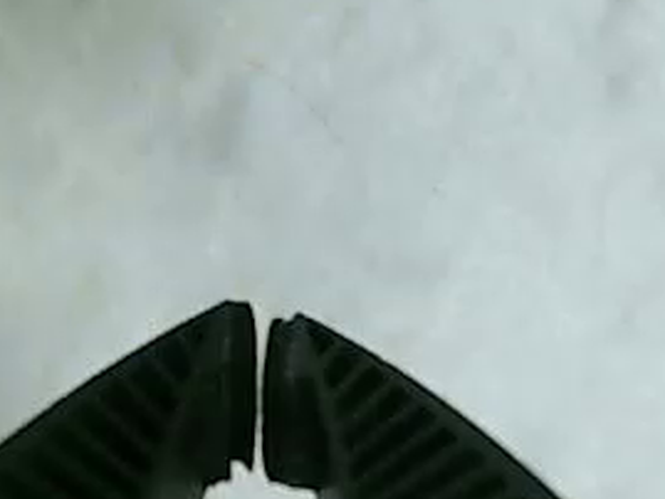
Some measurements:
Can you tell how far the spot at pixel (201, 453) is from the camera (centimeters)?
11.9 cm.
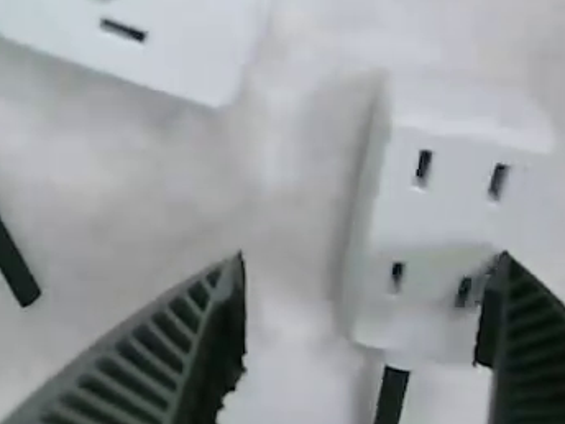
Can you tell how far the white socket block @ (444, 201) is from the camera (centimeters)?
12.6 cm.
